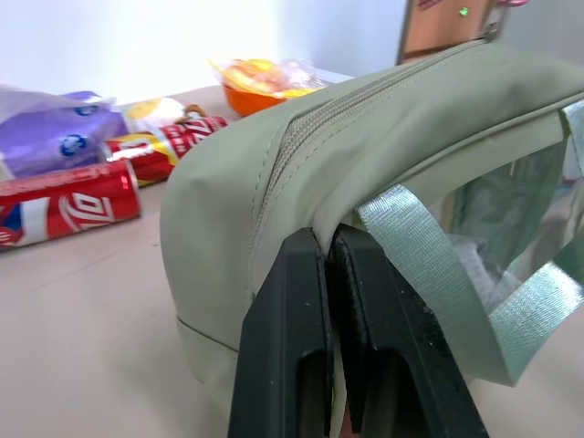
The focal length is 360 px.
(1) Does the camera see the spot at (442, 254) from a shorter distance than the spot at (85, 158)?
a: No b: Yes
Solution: b
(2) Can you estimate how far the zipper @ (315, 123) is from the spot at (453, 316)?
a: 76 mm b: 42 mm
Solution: a
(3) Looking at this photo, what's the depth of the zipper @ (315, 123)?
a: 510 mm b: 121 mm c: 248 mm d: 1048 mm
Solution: b
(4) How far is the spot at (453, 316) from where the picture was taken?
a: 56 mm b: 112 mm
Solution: b
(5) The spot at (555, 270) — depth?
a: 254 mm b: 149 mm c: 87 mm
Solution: b
